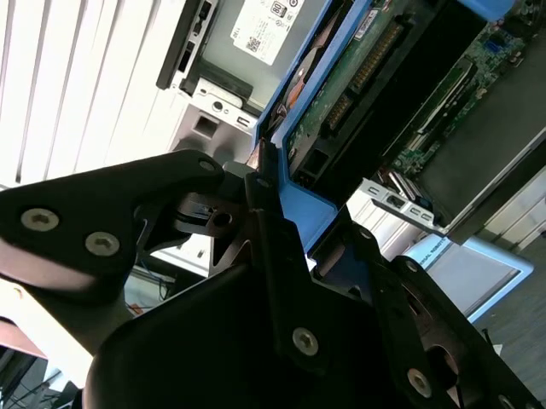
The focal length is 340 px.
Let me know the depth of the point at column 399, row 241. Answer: The depth is 58.6 centimeters.
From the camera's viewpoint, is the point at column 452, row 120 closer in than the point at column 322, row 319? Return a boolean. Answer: false
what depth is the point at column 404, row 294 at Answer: 9.6 centimeters.
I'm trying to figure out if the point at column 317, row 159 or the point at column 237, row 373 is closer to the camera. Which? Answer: I'd say the point at column 237, row 373.
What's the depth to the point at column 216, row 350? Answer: Close to 6.3 centimeters.
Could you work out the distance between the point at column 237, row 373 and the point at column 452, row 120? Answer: approx 49.5 centimeters
